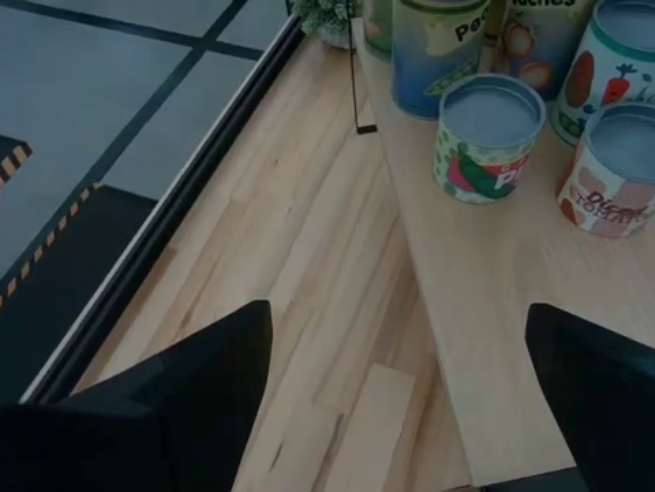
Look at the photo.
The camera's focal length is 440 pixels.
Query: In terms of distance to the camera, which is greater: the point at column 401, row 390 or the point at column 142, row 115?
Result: the point at column 142, row 115
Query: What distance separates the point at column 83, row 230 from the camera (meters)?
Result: 1.66 m
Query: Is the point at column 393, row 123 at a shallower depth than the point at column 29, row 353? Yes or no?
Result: yes
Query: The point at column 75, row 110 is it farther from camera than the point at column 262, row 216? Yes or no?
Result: yes
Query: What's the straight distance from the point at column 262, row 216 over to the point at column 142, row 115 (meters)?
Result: 1.73 m
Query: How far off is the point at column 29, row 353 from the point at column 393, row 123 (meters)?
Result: 1.51 m
